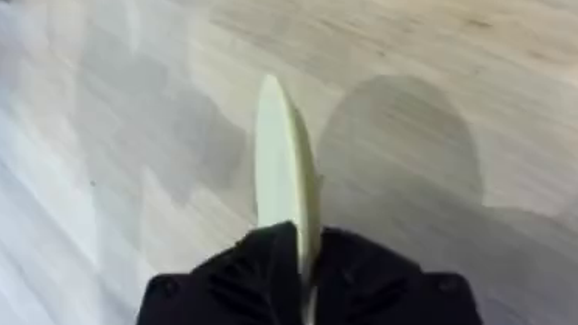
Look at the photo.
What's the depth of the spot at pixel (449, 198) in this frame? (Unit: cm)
about 26.2 centimeters
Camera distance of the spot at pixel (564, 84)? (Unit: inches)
about 9.0 inches
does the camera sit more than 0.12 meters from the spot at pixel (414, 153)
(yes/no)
yes
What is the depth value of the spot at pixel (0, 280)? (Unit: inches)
about 23.9 inches
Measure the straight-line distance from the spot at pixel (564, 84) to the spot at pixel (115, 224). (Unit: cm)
about 34.5 centimeters
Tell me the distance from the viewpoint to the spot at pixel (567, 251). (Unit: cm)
about 22.8 centimeters
